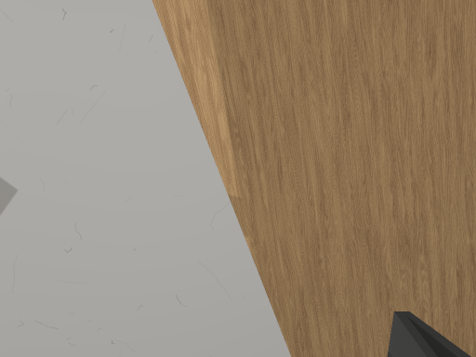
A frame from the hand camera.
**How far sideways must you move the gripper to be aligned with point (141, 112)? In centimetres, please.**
4.1 cm left

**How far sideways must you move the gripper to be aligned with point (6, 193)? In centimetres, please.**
12.3 cm left

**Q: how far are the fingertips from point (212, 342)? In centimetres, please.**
approximately 17.1 cm

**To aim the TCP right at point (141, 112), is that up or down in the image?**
up

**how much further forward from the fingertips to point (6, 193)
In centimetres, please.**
approximately 13.8 cm

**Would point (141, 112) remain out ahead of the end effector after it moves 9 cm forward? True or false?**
true

